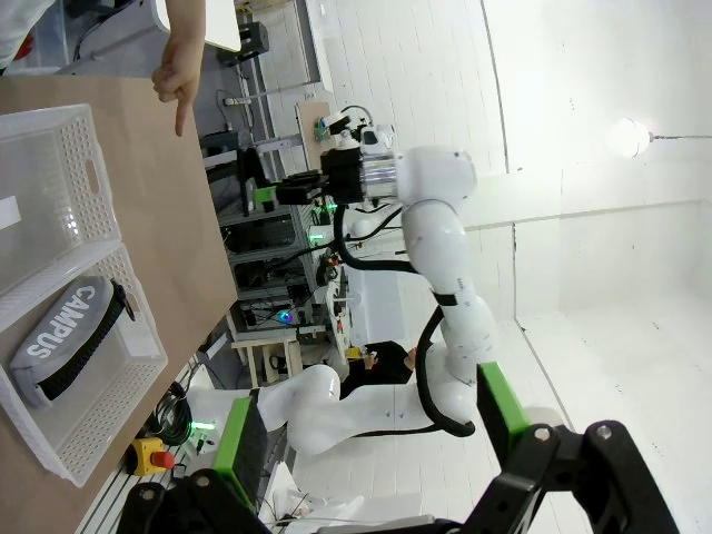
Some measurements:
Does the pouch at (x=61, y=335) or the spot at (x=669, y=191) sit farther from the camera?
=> spot at (x=669, y=191)
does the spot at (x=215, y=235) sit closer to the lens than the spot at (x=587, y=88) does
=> Yes.
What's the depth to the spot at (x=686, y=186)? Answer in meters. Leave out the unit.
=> 3.53
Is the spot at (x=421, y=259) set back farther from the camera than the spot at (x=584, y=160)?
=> No.
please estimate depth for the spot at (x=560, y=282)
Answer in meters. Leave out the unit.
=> 4.21
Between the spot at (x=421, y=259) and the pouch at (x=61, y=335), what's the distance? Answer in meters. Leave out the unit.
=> 0.52
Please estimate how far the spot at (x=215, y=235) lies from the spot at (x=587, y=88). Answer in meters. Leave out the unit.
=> 3.96
